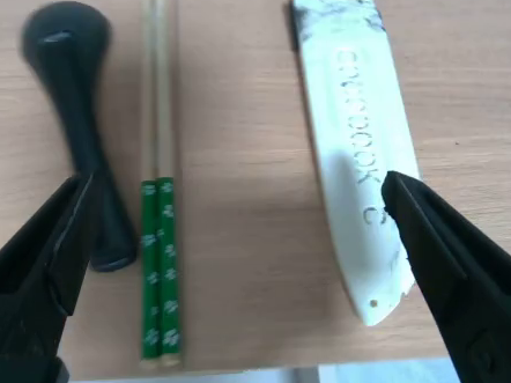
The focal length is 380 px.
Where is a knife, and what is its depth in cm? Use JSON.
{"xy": [353, 181], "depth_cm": 16.8}
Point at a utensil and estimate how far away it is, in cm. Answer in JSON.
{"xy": [82, 133], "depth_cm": 17.1}
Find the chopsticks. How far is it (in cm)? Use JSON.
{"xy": [160, 214], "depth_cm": 16.5}
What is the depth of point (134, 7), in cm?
21.6
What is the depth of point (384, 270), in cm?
15.6
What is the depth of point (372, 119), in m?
0.176
